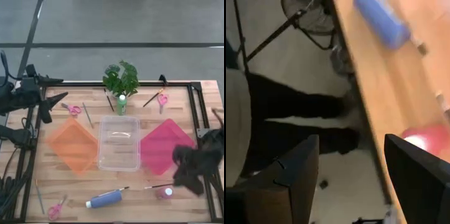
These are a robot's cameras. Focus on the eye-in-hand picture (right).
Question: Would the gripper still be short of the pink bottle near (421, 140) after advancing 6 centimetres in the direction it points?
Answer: yes

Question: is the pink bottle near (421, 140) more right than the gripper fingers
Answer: yes

